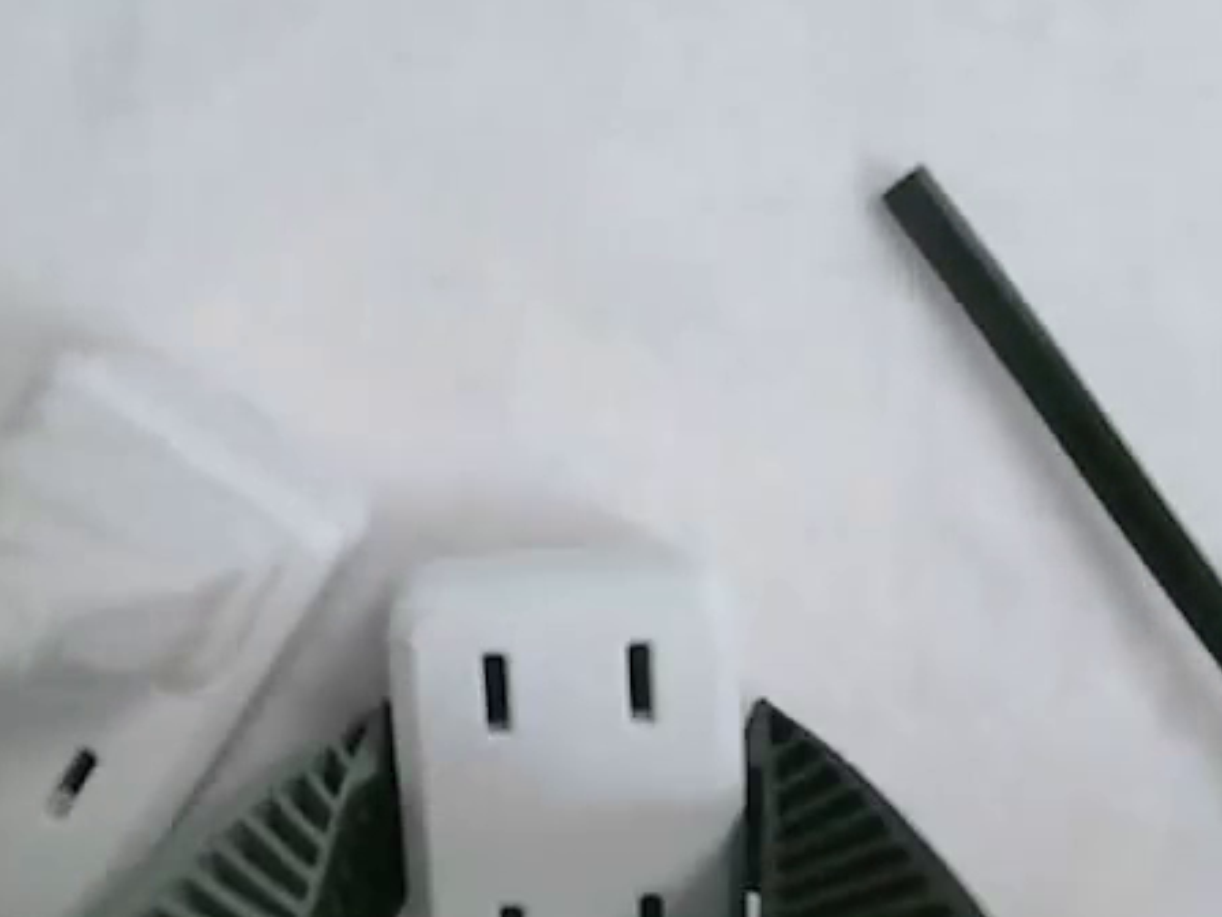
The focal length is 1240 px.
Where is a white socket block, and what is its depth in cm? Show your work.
Location: (563, 683)
Endpoints: (411, 868), (734, 840)
Apparent size = √((734 - 411)² + (868 - 840)²) = 324 px
True size ≈ 2.8 cm
Depth = focal length · true size / apparent size = 1240 · 2.8 / 324 = 10.7 cm
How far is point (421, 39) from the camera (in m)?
0.12
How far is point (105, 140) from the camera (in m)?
0.12
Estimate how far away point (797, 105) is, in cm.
11.7
